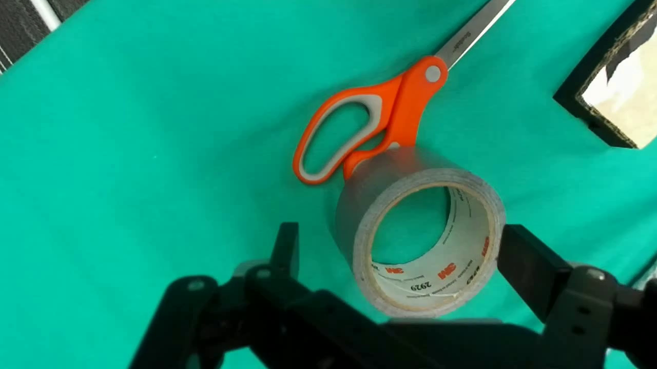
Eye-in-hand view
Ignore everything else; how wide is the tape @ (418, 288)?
~0.100 metres

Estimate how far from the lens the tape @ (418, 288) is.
~0.243 metres

